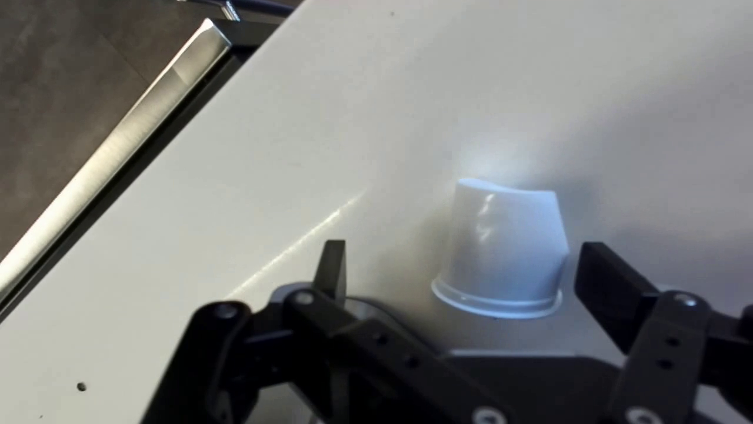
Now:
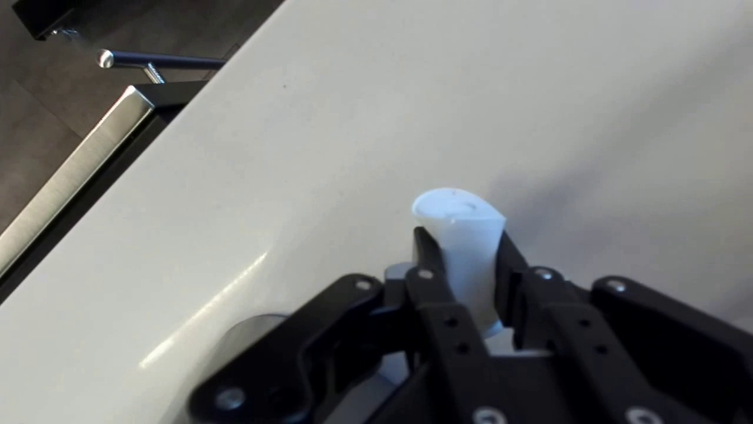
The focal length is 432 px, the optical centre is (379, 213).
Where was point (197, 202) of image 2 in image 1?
[275, 157]
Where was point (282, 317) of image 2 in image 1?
[362, 300]
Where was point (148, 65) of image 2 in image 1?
[226, 3]
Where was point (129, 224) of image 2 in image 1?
[197, 177]
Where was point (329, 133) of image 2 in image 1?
[442, 78]
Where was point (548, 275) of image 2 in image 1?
on the gripper
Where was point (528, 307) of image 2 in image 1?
on the gripper
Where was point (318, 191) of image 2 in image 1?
[420, 152]
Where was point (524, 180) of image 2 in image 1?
[701, 154]
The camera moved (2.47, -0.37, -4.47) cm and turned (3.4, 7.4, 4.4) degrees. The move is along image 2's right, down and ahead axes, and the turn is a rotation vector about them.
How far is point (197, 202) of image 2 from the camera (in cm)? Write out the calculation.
Same point in image 1: (275, 157)
Lens distortion: small
With the camera's turn undone = (275, 157) rotated by (-3.4, -7.4, -4.4) degrees = (211, 192)
Shift in x = 211 - 197 = 14 px
Pixels from centre = 211 - 379 = -168 px
Depth = (focal length × move right - pixels from centre × move ahead) / shift = (432 × 2.47 - (-168) × (-4.47)) / 14 = (1067.04 - 750.96) / 14 = 316.08 / 14 = 22.6 cm
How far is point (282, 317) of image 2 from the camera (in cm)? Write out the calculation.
Same point in image 1: (362, 300)
Lens distortion: small
With the camera's turn undone = (362, 300) rotated by (-3.4, -7.4, -4.4) degrees = (313, 332)
Shift in x = 313 - 282 = 31 px
Pixels from centre = 313 - 379 = -66 px
Depth = (focal length × move right - pixels from centre × move ahead) / shift = (432 × 2.47 - (-66) × (-4.47)) / 31 = (1067.04 - 295.02) / 31 = 772.02 / 31 = 24.9 cm
